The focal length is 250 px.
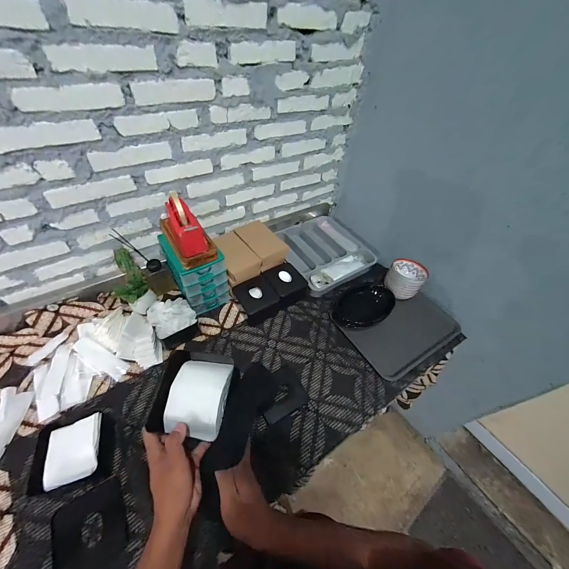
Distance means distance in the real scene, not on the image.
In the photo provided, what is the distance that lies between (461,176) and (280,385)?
35.05 inches

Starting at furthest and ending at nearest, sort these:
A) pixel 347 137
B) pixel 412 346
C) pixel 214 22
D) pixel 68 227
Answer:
pixel 347 137, pixel 412 346, pixel 68 227, pixel 214 22

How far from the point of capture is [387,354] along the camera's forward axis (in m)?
0.934

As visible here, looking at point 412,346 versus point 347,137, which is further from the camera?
point 347,137

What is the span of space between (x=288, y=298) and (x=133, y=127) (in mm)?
640

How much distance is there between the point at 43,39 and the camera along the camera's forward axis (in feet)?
1.492

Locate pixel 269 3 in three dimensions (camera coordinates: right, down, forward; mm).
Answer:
(-36, -662, 598)

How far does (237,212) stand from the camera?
945 millimetres

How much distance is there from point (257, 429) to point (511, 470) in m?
1.450

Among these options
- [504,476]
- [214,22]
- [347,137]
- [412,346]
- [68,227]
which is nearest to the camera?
[214,22]

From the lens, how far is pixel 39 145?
0.540m

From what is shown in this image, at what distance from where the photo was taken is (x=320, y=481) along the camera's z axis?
1391mm

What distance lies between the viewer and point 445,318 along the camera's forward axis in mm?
840

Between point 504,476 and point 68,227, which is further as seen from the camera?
point 504,476

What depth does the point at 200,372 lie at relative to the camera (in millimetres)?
455

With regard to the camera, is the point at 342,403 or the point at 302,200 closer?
the point at 342,403

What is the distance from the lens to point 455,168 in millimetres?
856

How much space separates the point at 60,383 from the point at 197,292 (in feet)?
1.377

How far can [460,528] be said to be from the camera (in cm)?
127.6

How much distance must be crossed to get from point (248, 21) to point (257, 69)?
0.305 feet

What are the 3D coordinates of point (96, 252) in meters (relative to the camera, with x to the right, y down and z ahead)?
(-0.565, -0.095, 0.760)

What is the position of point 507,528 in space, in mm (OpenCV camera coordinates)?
(1068, 1168, 1212)

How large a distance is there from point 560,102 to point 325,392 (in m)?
0.905
